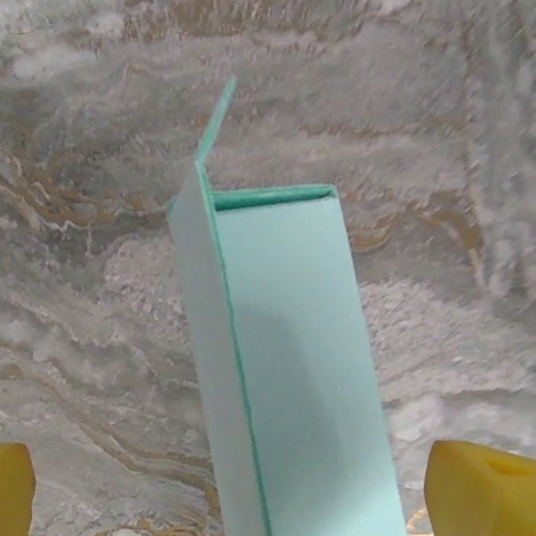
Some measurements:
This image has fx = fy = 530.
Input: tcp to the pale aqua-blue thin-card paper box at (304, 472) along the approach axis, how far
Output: Approx. 2cm.
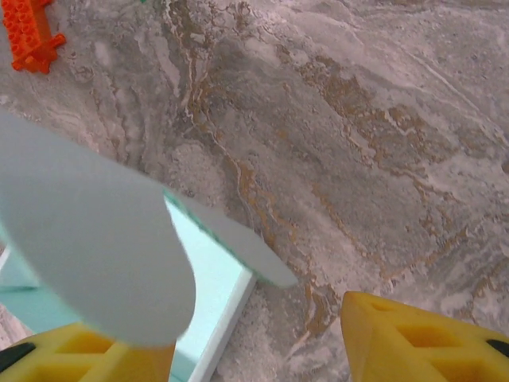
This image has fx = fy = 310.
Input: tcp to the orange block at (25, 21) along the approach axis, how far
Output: Approx. 27cm.
